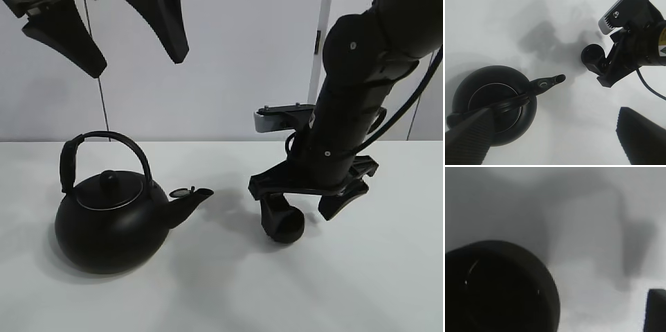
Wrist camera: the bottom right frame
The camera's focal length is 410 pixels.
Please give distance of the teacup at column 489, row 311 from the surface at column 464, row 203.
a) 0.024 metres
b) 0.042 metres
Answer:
b
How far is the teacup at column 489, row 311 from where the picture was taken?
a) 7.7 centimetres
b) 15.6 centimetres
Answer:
b
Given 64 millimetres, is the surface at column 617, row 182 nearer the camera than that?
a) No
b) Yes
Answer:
a
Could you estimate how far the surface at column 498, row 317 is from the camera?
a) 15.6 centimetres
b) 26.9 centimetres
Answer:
a
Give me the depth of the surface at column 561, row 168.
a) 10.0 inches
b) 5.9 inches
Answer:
b
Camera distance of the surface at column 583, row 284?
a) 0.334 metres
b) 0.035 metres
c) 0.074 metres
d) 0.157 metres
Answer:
d
